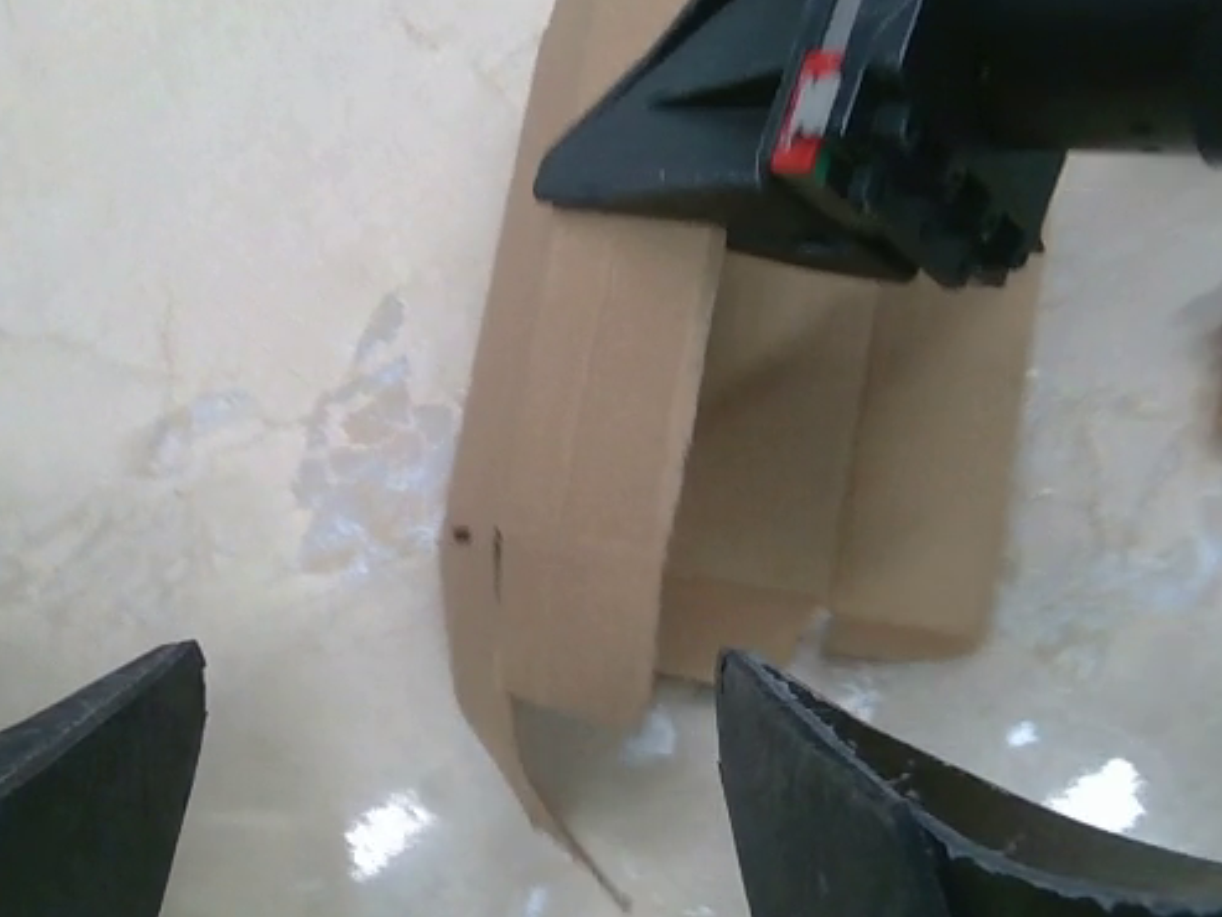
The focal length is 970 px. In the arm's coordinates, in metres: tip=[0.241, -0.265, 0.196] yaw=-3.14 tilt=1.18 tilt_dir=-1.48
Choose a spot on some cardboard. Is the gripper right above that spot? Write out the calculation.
Cardboard: pixel (722, 449)
Going straight down, the gripper lands at: (589, 766)
Gap right in the image ≈ 0.050 m
Gap up in the image ≈ 0.107 m
Image right, in the arm's axes = (cos(yaw), sin(yaw)) = (cos(-3.14), sin(-3.14)) = (-1.000, -0.002)
Image up, in the arm's axes = (-sin(yaw), cos(yaw)) = (0.002, -1.000)
Move = gap right * image right + gap up * image up = 0.050 * (-1.000, -0.002) + 0.107 * (0.002, -1.000) = (-0.050, -0.107) m
Target = tip + move = (0.241, -0.265) + (-0.050, -0.107) = (0.191, -0.372) m
Distance to move = sqrt((-0.050)^2 + (-0.107)^2) = 0.118 m
Lined up (within 0.02 m)? 0.118 >= 0.02, so no
